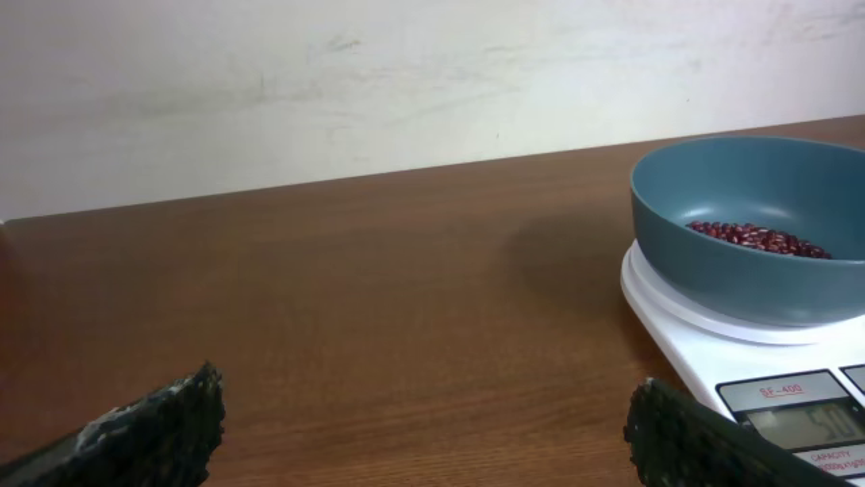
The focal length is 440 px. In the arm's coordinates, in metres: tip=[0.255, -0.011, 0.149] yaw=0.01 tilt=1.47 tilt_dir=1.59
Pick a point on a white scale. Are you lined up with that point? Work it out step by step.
White scale: at (776, 376)
Going straight down, the gripper lands: below the picture
Offset right in the picture ≈ 0.182 m
Offset up in the picture ≈ 0.110 m
Picture right, in the arm's axes = (cos(yaw), sin(yaw)) = (cos(0.01), sin(0.01)) = (1.000, 0.010)
Picture up, in the arm's axes = (-sin(yaw), cos(yaw)) = (-0.010, 1.000)
Move = offset right · picture right + offset up · picture up = 0.182 · (1.000, 0.010) + 0.110 · (-0.010, 1.000) = (0.181, 0.112) m
Goal = tip + move = (0.255, -0.011) + (0.181, 0.112) = (0.436, 0.101) m
Distance to move = √(0.181² + 0.112²) = 0.213 m
Lined up (within 0.02 m)? 0.213 ≥ 0.02, so no
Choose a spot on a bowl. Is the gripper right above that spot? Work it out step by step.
Bowl: at (776, 183)
Going straight down, the gripper lands: below the picture
Offset right in the picture ≈ 0.253 m
Offset up in the picture ≈ 0.245 m
Picture right, in the arm's axes = (cos(yaw), sin(yaw)) = (cos(0.01), sin(0.01)) = (1.000, 0.010)
Picture up, in the arm's axes = (-sin(yaw), cos(yaw)) = (-0.010, 1.000)
Move = offset right · picture right + offset up · picture up = 0.253 · (1.000, 0.010) + 0.245 · (-0.010, 1.000) = (0.251, 0.248) m
Goal = tip + move = (0.255, -0.011) + (0.251, 0.248) = (0.506, 0.237) m
Distance to move = √(0.251² + 0.248²) = 0.353 m
Lined up (within 0.02 m)? 0.353 ≥ 0.02, so no
